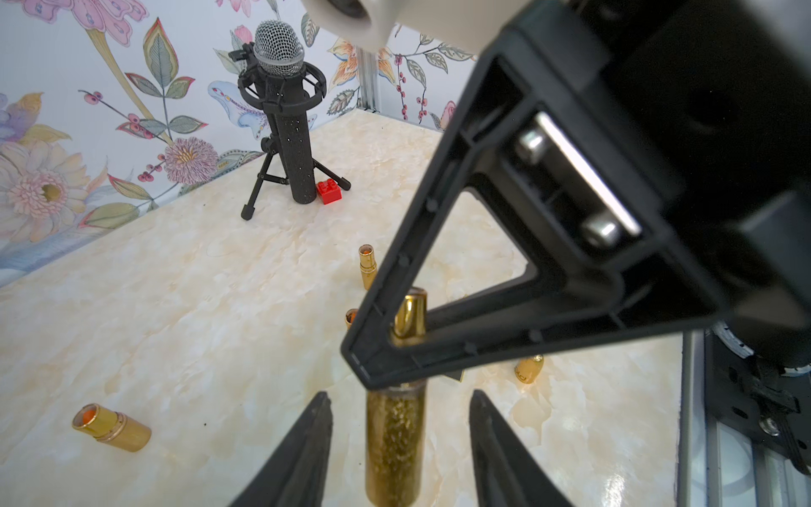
Input: Which way must you shift to be aligned with the gold bullet-shaped lipstick cap located at (116, 430): left or right? Use a full sentence.
Output: To center on the gold bullet-shaped lipstick cap located at (116, 430), the arm must translate left.
Input: I need the approach-axis distance from the fingertips to the gold bullet-shaped lipstick cap located at (116, 430). Use a full sentence.
Output: Ignoring sideways offset, the gold bullet-shaped lipstick cap located at (116, 430) is ahead of the fingertips along the gripper's axis by 7.5 cm.
Input: Vertical offset of the gold bullet-shaped lipstick cap located at (116, 430) w.r.t. gripper axis, end-effector frame. Use a full sentence.
Output: The end-effector-frame vertical offset from the gripper line to the gold bullet-shaped lipstick cap located at (116, 430) comes out to 13.2 cm down.
